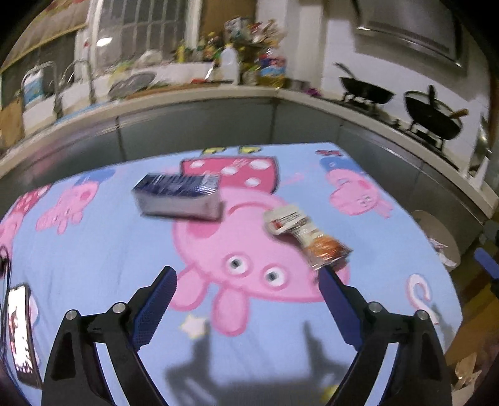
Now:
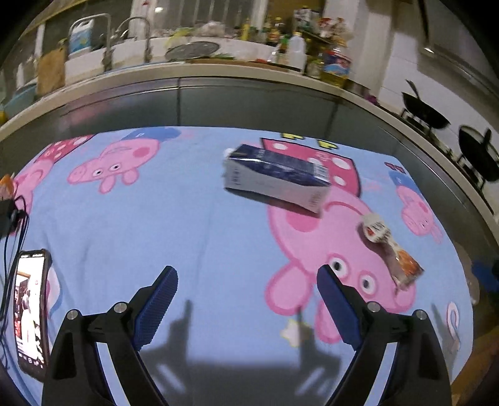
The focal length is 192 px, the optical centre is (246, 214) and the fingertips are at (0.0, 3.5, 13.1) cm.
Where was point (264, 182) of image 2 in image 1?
[163, 203]
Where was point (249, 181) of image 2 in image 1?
[152, 205]
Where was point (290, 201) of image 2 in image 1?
[190, 214]
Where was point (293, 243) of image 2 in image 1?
[193, 249]
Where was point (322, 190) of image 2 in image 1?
[208, 199]
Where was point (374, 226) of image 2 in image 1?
[285, 218]
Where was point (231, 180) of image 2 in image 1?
[141, 207]
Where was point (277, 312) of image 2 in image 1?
[177, 310]
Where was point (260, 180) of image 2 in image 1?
[160, 202]
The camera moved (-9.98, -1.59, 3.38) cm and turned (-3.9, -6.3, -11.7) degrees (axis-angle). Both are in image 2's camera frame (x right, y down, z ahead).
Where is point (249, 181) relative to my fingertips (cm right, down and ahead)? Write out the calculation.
Match in image 1: (152, 205)
Lens distortion: too large to triangulate
Depth by eye ≈ 22.2 cm
Right of the camera = (x - centre x) * depth / focal length = (249 - 246) * 22.2 / 192 = 0.3 cm
Down from the camera = (y - centre y) * depth / focal length = (181 - 214) * 22.2 / 192 = -3.8 cm
From the fingertips = (right, down, depth) - fingertips = (0.3, -3.8, 22.2) - (0.0, 3.5, 13.1) = (0.3, -7.3, 9.1) cm
Between the fingers? no
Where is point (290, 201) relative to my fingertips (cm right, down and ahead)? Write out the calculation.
Match in image 1: (190, 214)
Lens distortion: small
Without the rotation = (190, 214) rotated by (3.9, 6.3, 11.7) degrees = (214, 192)
Disparity in x = 214 - 290 = -76 px
Pixels from centre = 214 - 246 = -32 px
Depth = (focal length * move right - pixels from centre * move ahead) / disparity = (192 * (-9.98) - (-32) * 3.38) / (-76) = (-1916.16 - (-108.16)) / (-76) = -1808 / (-76) = 23.8 cm
Right of the camera = (x - centre x) * depth / focal length = (290 - 246) * 23.8 / 192 = 5.5 cm
Down from the camera = (y - centre y) * depth / focal length = (201 - 214) * 23.8 / 192 = -1.6 cm
From the fingertips = (right, down, depth) - fingertips = (5.5, -1.6, 23.8) - (0.0, 3.5, 13.1) = (5.5, -5.1, 10.7) cm
Between the fingers? no
